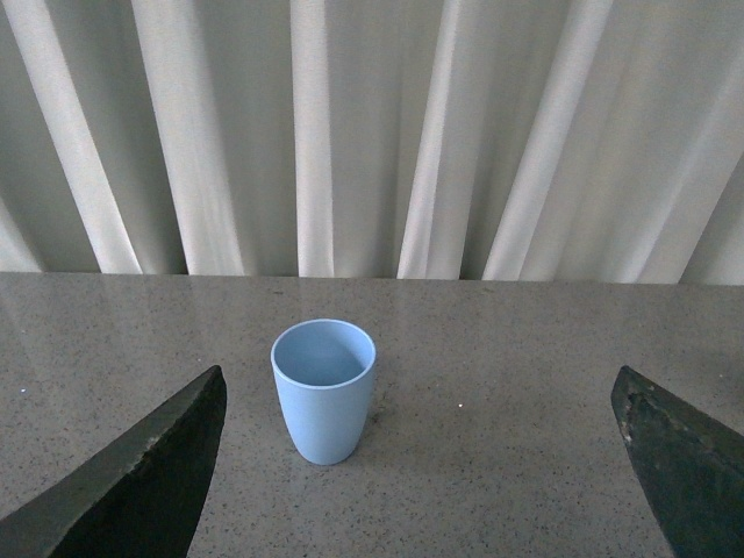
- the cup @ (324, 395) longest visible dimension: 11.8 cm
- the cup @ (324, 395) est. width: 7.0 cm
